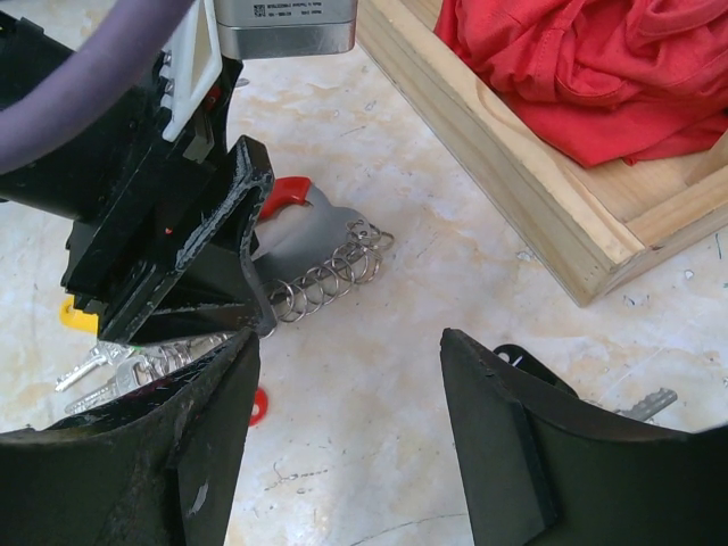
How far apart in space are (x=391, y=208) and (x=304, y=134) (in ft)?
0.299

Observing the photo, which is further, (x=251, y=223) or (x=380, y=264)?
(x=380, y=264)

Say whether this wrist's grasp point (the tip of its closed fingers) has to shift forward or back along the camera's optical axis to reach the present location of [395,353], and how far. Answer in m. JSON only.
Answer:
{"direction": "forward", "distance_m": 0.090}

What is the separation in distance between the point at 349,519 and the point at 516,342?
0.119 metres

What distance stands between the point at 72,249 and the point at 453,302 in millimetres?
180

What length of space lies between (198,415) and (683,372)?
22.6cm

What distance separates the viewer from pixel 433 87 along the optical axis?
264 millimetres

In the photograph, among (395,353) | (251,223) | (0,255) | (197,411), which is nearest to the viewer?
(197,411)

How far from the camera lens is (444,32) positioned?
284mm

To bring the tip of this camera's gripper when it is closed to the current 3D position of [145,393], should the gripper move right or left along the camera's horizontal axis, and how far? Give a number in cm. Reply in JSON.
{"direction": "left", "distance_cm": 4.1}

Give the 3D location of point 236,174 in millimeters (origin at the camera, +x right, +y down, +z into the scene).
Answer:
(-41, -33, 142)

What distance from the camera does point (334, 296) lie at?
0.257m

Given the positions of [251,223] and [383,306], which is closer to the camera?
[251,223]

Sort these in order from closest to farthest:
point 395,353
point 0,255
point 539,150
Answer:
point 539,150
point 395,353
point 0,255

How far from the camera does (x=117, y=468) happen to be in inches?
2.36

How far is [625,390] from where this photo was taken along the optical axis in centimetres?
21.4

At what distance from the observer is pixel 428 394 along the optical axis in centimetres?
22.7

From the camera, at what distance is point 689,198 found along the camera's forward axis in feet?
0.643

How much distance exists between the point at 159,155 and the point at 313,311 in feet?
0.443

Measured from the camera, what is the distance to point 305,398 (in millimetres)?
235

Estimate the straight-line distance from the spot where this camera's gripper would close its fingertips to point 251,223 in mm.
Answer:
53

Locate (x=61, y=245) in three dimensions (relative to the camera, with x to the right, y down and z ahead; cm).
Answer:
(-20.9, -2.2, 30.5)

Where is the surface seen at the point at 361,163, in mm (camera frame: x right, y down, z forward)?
(-2, -76, 297)

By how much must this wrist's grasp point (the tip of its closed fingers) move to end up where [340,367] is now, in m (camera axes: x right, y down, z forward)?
(-0.009, 0.029, 0.090)

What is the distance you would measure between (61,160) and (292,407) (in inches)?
6.03

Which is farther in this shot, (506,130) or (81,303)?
(506,130)

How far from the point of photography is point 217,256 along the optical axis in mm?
175
